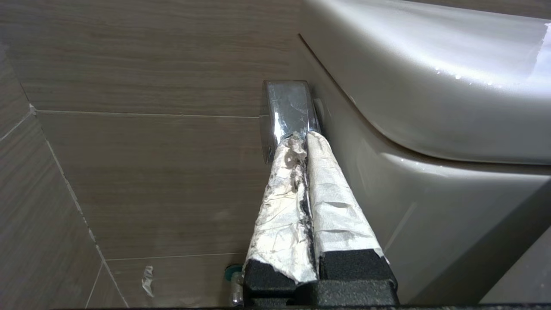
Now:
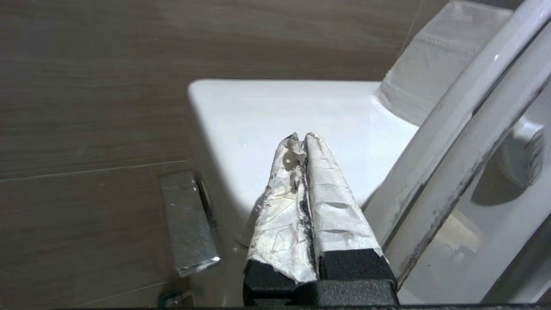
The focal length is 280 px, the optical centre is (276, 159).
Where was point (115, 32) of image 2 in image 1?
out of view
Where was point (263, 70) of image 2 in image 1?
out of view
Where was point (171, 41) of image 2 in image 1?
out of view
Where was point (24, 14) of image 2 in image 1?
out of view
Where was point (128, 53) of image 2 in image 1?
out of view
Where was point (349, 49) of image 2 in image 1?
out of view
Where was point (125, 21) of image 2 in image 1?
out of view
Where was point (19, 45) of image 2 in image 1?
out of view
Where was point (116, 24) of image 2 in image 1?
out of view
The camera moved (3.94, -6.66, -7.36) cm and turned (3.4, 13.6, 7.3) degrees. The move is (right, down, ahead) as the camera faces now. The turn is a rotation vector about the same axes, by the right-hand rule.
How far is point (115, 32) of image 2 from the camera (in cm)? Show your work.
Match in image 1: out of view, so can't triangulate
Estimated depth ≈ 29.1 cm
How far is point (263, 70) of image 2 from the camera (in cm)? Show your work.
Match in image 1: out of view, so can't triangulate
Estimated depth ≈ 39.7 cm
